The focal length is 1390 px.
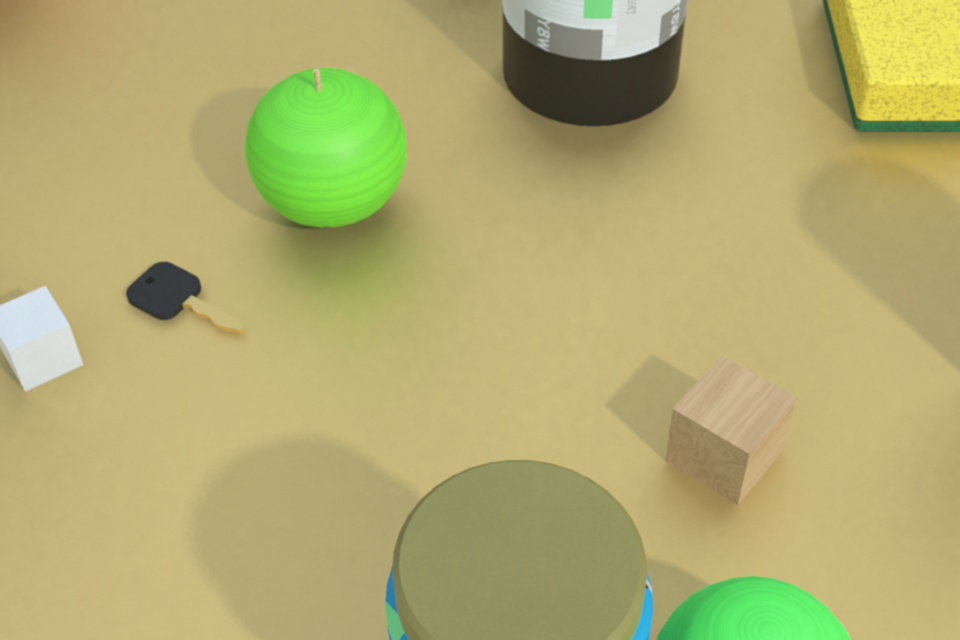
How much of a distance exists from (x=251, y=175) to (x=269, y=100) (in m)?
0.03

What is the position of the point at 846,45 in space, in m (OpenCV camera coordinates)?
(0.179, -0.134, 0.681)

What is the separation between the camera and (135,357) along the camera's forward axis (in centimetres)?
57.7

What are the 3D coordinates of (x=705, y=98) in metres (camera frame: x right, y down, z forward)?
(0.111, -0.109, 0.683)

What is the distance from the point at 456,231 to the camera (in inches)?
24.57

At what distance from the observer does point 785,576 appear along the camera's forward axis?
50.5 cm

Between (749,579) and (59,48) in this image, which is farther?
(59,48)

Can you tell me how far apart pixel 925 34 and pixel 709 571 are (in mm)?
305

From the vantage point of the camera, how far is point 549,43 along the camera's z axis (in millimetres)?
641

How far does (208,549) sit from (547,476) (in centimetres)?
16.9

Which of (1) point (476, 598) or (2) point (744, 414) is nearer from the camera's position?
(1) point (476, 598)

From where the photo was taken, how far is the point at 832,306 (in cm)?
59.1

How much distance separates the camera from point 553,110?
669 millimetres

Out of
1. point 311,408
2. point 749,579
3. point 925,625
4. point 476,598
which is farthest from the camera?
point 311,408

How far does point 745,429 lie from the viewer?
50.8 cm

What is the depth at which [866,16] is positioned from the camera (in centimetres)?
67.3

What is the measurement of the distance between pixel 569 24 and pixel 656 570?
25.6 cm

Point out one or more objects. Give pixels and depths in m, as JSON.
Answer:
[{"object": "key", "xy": [175, 296], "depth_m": 0.595}]
